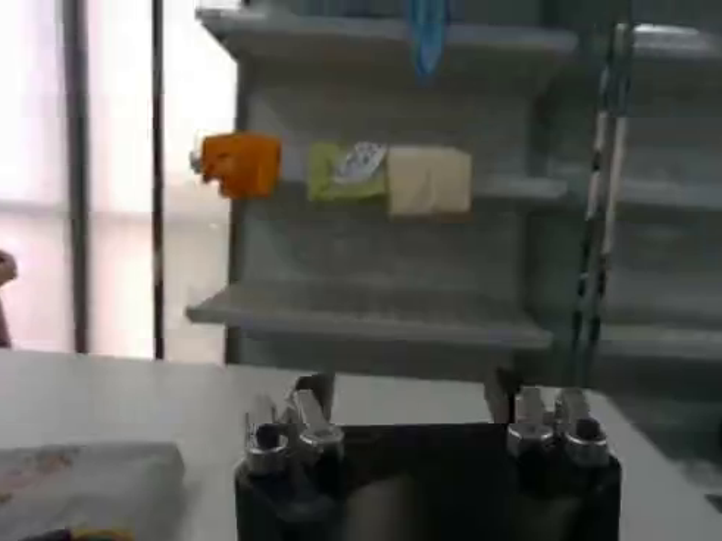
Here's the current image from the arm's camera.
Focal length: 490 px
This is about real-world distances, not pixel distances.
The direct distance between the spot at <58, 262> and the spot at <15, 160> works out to 0.3 m.
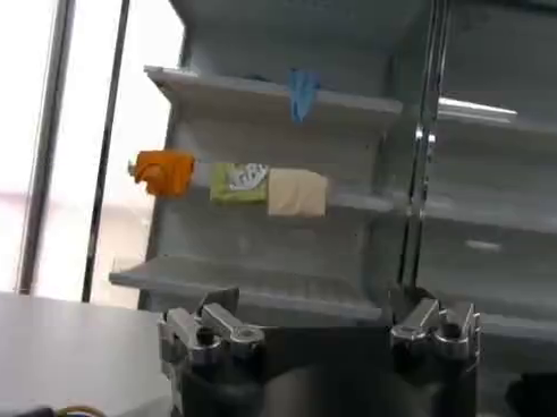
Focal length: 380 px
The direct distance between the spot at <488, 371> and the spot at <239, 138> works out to 1.4 m.
